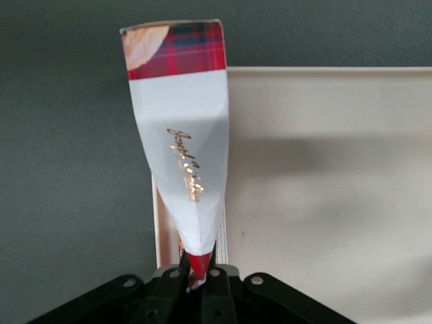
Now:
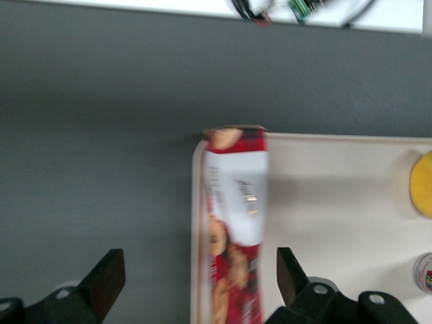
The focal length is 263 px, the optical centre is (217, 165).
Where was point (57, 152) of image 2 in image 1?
out of view
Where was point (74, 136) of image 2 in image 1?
out of view
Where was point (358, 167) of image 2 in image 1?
[397, 116]
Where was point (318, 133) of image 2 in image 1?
[338, 65]
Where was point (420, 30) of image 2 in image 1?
out of view
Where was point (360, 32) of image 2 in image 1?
out of view
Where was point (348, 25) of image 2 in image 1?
out of view
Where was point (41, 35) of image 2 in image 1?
out of view
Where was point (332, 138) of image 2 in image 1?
[358, 71]
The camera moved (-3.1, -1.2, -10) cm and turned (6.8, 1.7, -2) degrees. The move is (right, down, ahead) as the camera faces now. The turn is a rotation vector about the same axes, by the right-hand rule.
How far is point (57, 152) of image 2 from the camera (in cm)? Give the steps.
In image 1: out of view, so can't triangulate
Depth by eye: about 28.4 cm
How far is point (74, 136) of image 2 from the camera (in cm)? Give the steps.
In image 1: out of view, so can't triangulate
Depth by eye: about 28.6 cm
